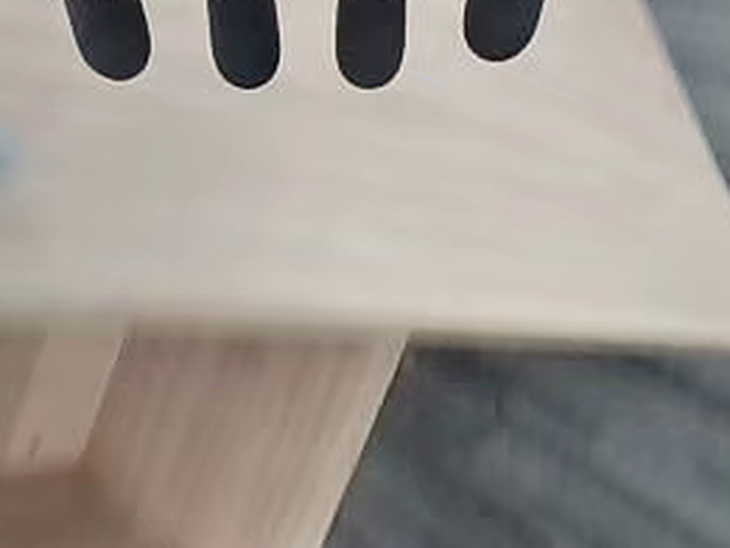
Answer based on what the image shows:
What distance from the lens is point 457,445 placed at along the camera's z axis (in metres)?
0.803

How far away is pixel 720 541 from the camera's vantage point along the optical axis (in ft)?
2.190

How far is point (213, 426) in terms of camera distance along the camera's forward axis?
0.908 m

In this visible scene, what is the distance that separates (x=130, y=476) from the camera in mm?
998

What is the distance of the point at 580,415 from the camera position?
73.3 centimetres

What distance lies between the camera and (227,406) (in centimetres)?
89.6

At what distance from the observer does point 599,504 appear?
722 millimetres

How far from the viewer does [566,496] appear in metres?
0.739
